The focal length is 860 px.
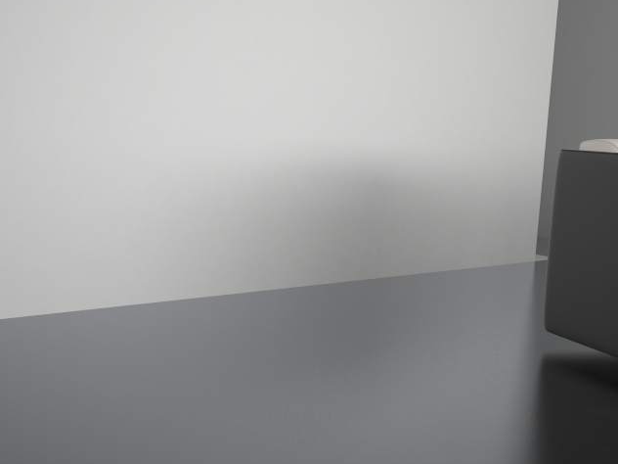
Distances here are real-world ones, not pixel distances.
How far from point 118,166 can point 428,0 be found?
192cm

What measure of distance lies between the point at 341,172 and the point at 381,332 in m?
1.02

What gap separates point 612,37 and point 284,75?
3.69m

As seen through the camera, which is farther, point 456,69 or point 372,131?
point 456,69

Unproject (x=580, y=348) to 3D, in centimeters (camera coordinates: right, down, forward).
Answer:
(90, 38, 300)

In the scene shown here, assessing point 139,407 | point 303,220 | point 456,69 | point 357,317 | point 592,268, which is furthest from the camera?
point 456,69

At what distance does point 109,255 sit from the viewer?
115 inches

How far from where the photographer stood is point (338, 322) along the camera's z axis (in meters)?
3.05

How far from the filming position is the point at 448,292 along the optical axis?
3866 millimetres

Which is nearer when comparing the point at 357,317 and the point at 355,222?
the point at 357,317

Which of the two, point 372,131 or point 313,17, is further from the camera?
point 372,131

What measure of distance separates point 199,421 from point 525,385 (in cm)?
100

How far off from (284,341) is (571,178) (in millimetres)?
1069

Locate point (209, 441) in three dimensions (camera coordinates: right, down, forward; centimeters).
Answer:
(-21, 43, 181)

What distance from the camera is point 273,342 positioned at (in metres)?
2.69

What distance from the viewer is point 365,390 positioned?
7.48ft

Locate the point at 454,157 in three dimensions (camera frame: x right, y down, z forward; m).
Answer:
(0.73, -0.38, 4.42)

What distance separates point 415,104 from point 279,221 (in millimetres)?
1027

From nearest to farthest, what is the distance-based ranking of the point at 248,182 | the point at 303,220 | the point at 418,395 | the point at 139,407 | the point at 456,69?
the point at 139,407
the point at 418,395
the point at 248,182
the point at 303,220
the point at 456,69

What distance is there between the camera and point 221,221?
329cm

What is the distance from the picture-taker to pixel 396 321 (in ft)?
10.4

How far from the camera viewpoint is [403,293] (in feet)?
12.3

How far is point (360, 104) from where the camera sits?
381 cm
